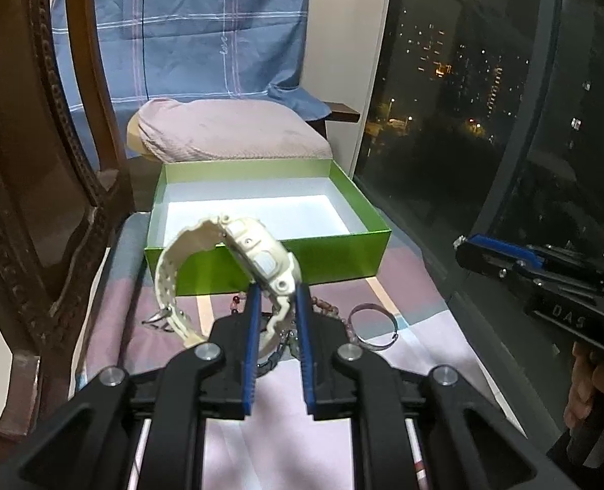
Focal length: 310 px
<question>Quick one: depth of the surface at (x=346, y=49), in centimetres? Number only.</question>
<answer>106.8</answer>
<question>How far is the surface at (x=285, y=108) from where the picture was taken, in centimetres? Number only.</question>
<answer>73.9</answer>
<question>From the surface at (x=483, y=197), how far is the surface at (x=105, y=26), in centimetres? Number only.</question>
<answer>133.2</answer>
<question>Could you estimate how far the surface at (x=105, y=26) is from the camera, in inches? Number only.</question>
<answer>26.6</answer>
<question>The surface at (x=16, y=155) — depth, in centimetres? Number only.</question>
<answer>14.0</answer>
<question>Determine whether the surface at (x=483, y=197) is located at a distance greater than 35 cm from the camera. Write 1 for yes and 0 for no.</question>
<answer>1</answer>
